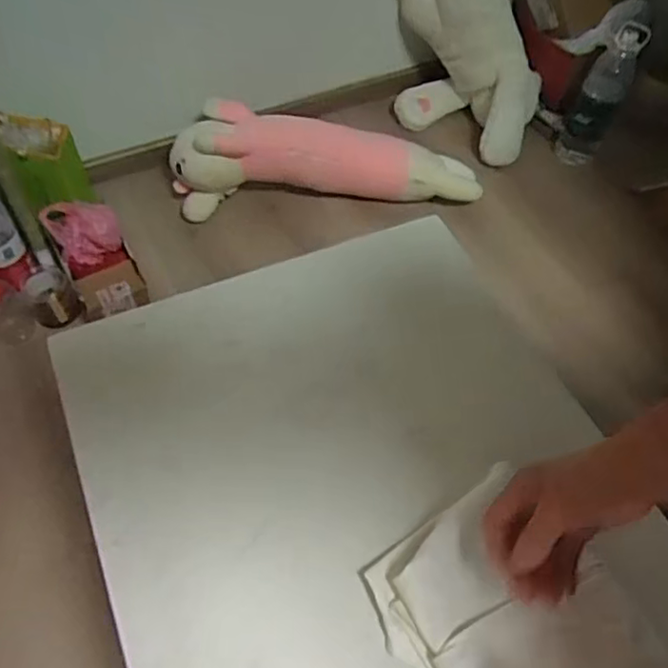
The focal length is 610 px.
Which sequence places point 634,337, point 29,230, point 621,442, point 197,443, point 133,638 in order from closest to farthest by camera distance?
point 621,442, point 133,638, point 197,443, point 29,230, point 634,337

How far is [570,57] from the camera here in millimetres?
1541

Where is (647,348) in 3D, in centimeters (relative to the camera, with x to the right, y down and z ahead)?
(67.7, 3.2, 131.4)

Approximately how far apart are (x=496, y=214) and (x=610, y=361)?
423mm

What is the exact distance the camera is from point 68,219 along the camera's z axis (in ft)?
3.67

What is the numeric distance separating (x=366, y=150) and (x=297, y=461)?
2.946 feet

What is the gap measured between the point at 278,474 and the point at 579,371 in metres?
0.94

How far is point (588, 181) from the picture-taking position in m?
1.57

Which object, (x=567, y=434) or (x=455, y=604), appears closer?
(x=455, y=604)

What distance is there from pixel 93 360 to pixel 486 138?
3.972 feet

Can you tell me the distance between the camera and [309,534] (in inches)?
22.25

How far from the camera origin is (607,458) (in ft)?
1.43

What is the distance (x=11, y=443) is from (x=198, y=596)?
0.60 metres

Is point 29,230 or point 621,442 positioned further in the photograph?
point 29,230

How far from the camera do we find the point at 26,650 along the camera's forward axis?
938mm

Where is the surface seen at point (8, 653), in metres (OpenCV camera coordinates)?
(-0.496, 0.485, 0.926)

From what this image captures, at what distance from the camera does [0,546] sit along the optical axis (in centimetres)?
95.7

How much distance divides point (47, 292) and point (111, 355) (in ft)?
1.91

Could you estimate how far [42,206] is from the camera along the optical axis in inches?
43.38

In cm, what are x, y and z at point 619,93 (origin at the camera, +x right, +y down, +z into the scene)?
(68.4, -57.5, 145.7)

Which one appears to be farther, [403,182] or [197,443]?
[403,182]

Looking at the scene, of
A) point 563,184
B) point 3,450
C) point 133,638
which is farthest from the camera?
point 563,184

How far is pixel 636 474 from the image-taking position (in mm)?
429
